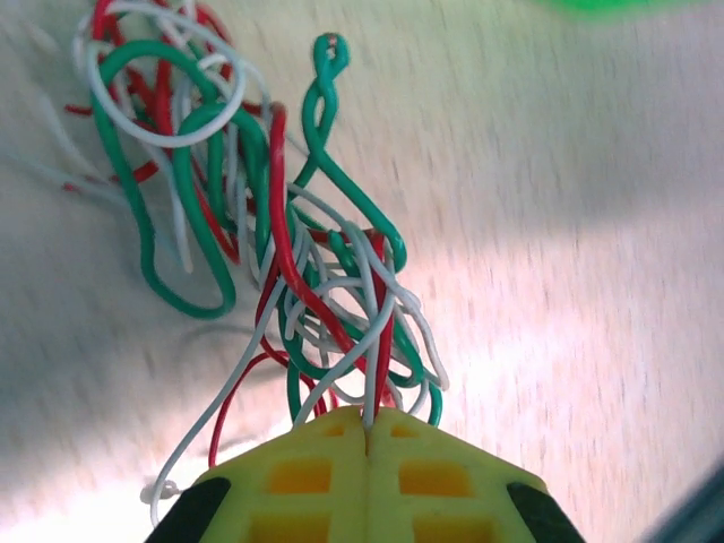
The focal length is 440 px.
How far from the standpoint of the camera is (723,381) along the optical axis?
346 millimetres

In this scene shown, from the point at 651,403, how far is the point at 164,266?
0.985ft

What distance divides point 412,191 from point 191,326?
92 mm

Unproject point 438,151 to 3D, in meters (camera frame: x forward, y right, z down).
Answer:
(0.175, 0.030, -0.048)

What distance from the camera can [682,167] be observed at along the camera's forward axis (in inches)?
11.73

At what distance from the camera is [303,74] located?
0.466 ft

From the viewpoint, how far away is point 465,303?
18.5cm

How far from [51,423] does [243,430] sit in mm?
50

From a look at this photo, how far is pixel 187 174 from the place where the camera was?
0.099m

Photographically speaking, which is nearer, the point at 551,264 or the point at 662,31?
the point at 551,264

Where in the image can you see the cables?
[283,226]

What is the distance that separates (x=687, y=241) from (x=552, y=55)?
0.596 feet

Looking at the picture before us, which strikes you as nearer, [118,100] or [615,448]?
[118,100]

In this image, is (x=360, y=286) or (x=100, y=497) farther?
(x=100, y=497)

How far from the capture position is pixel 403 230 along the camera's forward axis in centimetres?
16.6

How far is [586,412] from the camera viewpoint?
239mm

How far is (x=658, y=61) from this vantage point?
276 mm

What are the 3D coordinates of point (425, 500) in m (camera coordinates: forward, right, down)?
(0.059, 0.009, 0.031)
